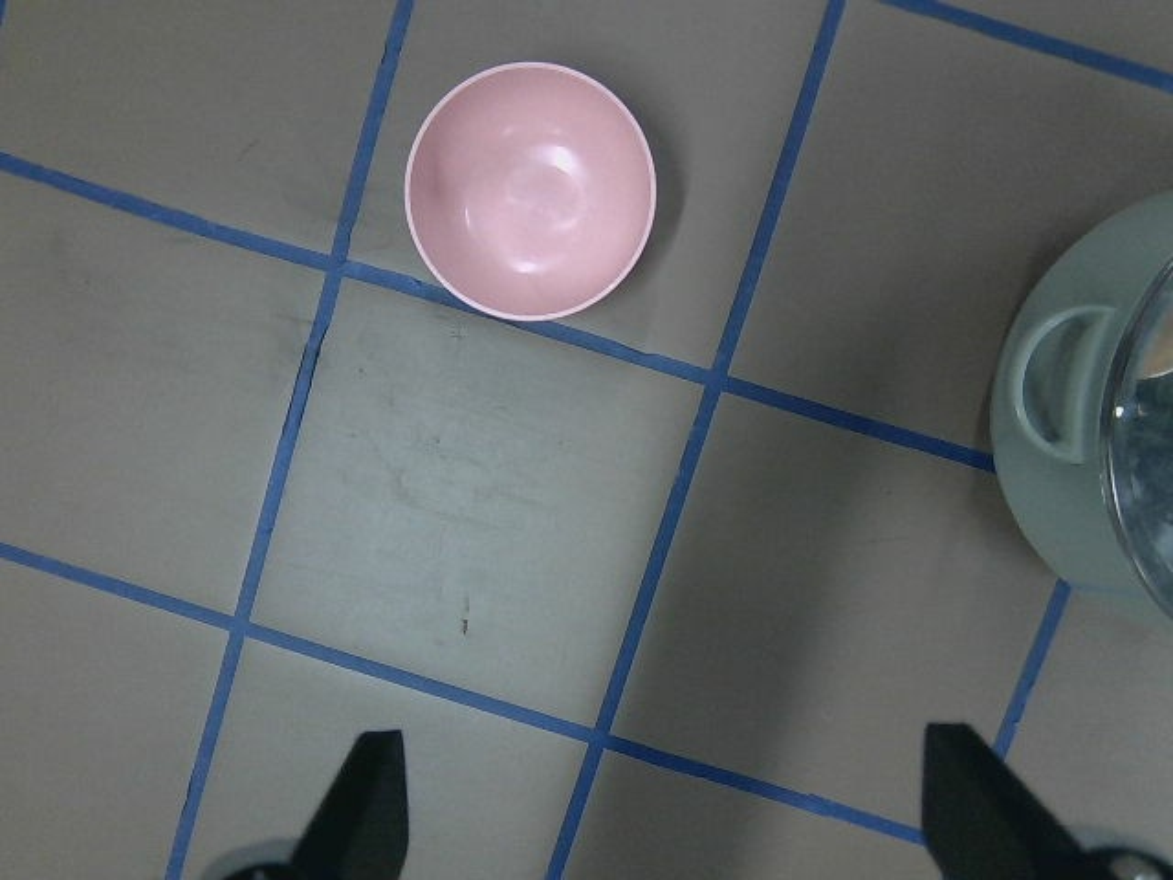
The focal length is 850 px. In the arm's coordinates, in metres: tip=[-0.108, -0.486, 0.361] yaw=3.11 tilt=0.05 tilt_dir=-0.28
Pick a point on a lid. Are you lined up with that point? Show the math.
Lid: pixel (1139, 413)
Where the gripper would land: (639, 481)
Offset right in the picture ≈ 0.231 m
Offset up in the picture ≈ 0.047 m
Picture right, in the arm's axes = (cos(yaw), sin(yaw)) = (cos(3.11), sin(3.11)) = (-1.000, 0.032)
Picture up, in the arm's axes = (-sin(yaw), cos(yaw)) = (-0.032, -1.000)
Move = offset right * picture right + offset up * picture up = 0.231 * (-1.000, 0.032) + 0.047 * (-0.032, -1.000) = (-0.233, -0.040) m
Goal = tip + move = (-0.108, -0.486) + (-0.233, -0.040) = (-0.341, -0.526) m
Length of the move = sqrt((-0.233)^2 + (-0.040)^2) = 0.236 m
Lined up (within 0.02 m)? 0.236 >= 0.02, so no
